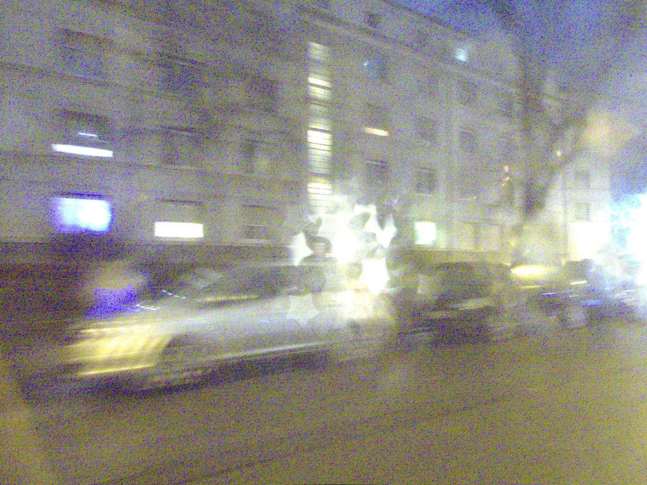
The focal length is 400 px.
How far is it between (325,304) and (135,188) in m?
13.8

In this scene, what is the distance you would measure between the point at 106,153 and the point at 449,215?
61.7 feet

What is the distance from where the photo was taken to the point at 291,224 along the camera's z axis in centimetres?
1973

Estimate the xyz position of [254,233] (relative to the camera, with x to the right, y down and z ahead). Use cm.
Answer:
(-325, -42, 1904)

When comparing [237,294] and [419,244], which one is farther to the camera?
[419,244]

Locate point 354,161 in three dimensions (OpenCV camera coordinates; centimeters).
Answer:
(172, -420, 2155)

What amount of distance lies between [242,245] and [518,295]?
1330cm

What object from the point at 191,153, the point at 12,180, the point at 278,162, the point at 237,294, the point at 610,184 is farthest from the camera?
the point at 610,184

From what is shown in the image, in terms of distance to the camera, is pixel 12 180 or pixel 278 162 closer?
pixel 12 180

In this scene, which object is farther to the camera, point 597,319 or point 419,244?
point 419,244

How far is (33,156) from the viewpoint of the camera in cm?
1498

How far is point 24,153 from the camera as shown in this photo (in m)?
14.9

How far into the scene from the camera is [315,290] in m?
5.38

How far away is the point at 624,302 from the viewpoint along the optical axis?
384 inches

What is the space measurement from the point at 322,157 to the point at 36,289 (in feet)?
48.3

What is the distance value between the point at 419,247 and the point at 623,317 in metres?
14.4

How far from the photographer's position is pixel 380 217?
20.1 m

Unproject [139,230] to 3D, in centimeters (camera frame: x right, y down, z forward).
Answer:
(-746, -47, 1652)

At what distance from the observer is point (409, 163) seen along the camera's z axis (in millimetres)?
23513

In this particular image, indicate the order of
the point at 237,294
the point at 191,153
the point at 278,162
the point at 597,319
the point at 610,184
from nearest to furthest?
the point at 237,294
the point at 597,319
the point at 191,153
the point at 278,162
the point at 610,184

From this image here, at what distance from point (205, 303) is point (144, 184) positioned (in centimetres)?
1377

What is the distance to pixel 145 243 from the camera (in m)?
16.6

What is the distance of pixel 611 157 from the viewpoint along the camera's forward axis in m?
37.3
